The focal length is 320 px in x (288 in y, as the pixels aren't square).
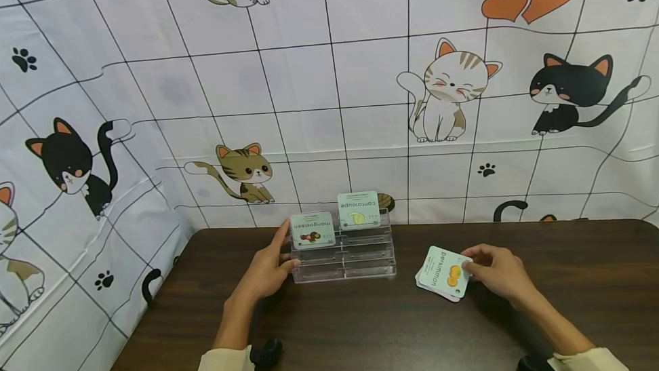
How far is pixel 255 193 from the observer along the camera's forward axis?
0.73 m

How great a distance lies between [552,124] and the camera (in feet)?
1.80

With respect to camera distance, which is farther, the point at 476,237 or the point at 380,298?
the point at 476,237

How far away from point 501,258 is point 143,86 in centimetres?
70.6

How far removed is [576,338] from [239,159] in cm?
62.4

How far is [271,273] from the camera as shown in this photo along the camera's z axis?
56.9 cm

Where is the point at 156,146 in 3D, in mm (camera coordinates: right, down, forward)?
(-351, -90, 668)

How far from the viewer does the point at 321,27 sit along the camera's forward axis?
481 millimetres

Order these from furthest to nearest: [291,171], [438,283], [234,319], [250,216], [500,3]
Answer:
[250,216]
[291,171]
[438,283]
[234,319]
[500,3]

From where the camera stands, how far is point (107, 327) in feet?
1.87

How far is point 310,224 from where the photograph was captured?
0.65m

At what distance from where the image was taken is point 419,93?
1.745 ft

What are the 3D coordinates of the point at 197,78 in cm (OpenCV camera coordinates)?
(-23.0, -20.7, 56.2)

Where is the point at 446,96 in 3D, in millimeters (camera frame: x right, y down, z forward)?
(199, -167, 531)

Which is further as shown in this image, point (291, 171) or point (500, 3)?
point (291, 171)

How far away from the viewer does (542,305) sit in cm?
44.9

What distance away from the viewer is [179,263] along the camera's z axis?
28.95 inches

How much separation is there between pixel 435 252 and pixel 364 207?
0.541ft

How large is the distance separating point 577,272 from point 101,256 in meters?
0.81

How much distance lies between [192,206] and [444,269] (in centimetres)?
56.9

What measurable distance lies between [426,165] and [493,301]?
0.29m

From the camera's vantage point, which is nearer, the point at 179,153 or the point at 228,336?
the point at 228,336

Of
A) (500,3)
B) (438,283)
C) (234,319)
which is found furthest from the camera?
(438,283)
